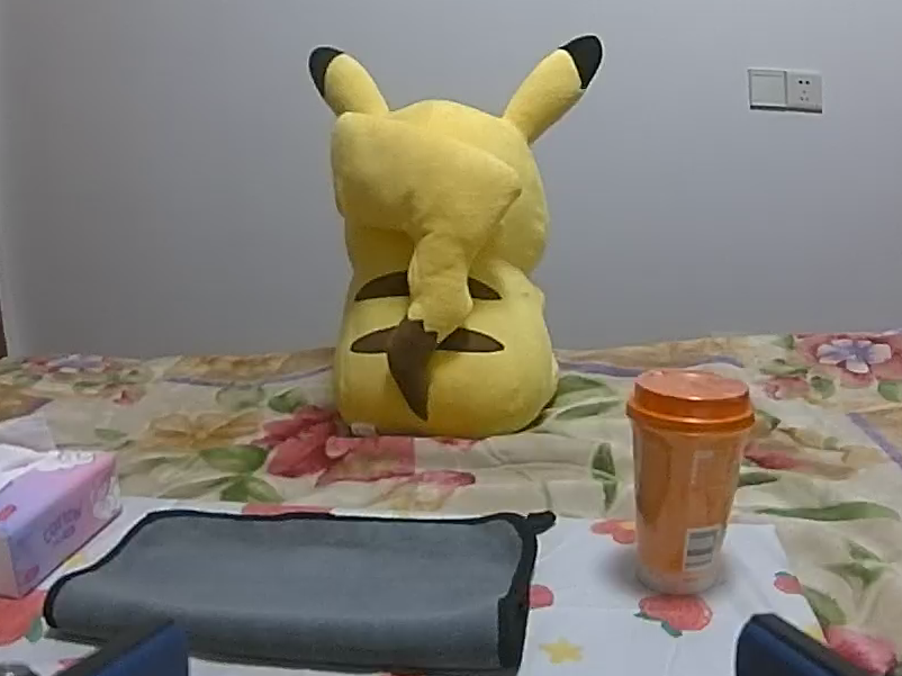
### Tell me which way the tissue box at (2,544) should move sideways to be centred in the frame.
right

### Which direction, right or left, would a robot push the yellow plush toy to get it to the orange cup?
right

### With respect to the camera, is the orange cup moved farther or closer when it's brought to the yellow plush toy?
farther

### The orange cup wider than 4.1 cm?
yep

